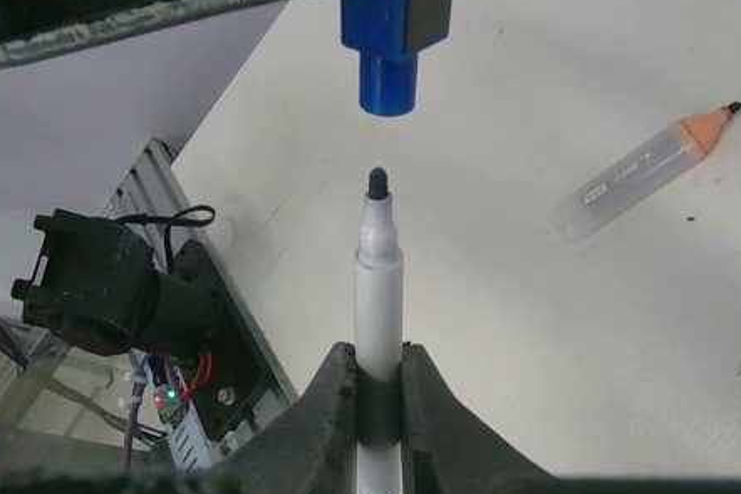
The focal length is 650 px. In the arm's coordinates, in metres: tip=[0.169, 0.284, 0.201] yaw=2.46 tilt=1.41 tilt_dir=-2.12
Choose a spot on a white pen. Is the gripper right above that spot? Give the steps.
White pen: pixel (379, 258)
Where the gripper would land: (659, 478)
Gap right in the image: about 0.025 m (measured parallel to the ground, though from here the point appears left of the landing spot)
Gap up in the image: about 0.002 m
Image right, in the arm's axes = (cos(yaw), sin(yaw)) = (cos(2.46), sin(2.46)) = (-0.777, 0.630)
Image up, in the arm's axes = (-sin(yaw), cos(yaw)) = (-0.630, -0.777)
Move = gap right * image right + gap up * image up = 0.025 * (-0.777, 0.630) + 0.002 * (-0.630, -0.777) = (-0.021, 0.014) m
New position = tip + move = (0.169, 0.284) + (-0.021, 0.014) = (0.148, 0.298) m
Length of the move = sqrt((-0.021)^2 + 0.014^2) = 0.025 m
Lined up (within 0.02 m)? 0.025 >= 0.02, so no
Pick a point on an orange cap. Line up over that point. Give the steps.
Orange cap: pixel (704, 128)
Where the gripper would land: (659, 478)
Gap right in the image: about 0.054 m
Gap up in the image: about 0.154 m
Image right, in the arm's axes = (cos(yaw), sin(yaw)) = (cos(2.46), sin(2.46)) = (-0.777, 0.630)
Image up, in the arm's axes = (-sin(yaw), cos(yaw)) = (-0.630, -0.777)
Move = gap right * image right + gap up * image up = 0.054 * (-0.777, 0.630) + 0.154 * (-0.630, -0.777) = (-0.139, -0.086) m
New position = tip + move = (0.169, 0.284) + (-0.139, -0.086) = (0.030, 0.198) m
Length of the move = sqrt((-0.139)^2 + (-0.086)^2) = 0.163 m
Already lined up (within 0.02 m)? 0.163 >= 0.02, so no
